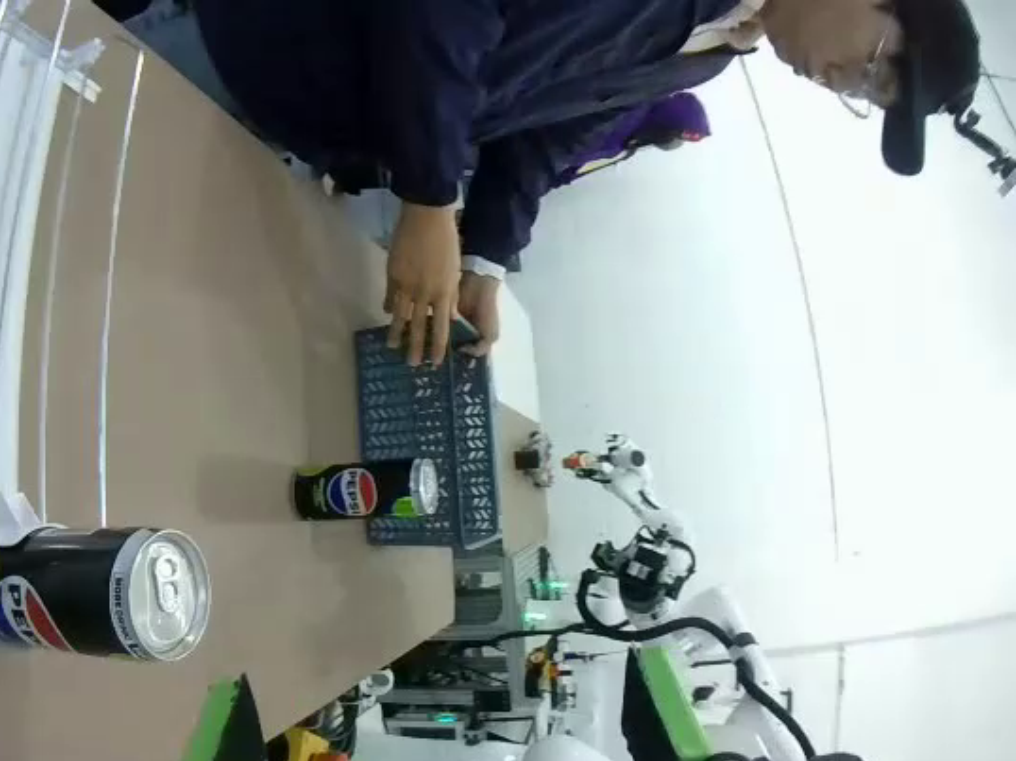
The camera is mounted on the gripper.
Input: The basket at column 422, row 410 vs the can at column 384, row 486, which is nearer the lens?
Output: can
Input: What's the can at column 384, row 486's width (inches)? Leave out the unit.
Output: 2
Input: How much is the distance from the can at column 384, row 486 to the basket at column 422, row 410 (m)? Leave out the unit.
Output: 0.21
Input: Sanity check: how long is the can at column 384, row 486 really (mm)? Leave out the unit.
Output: 147
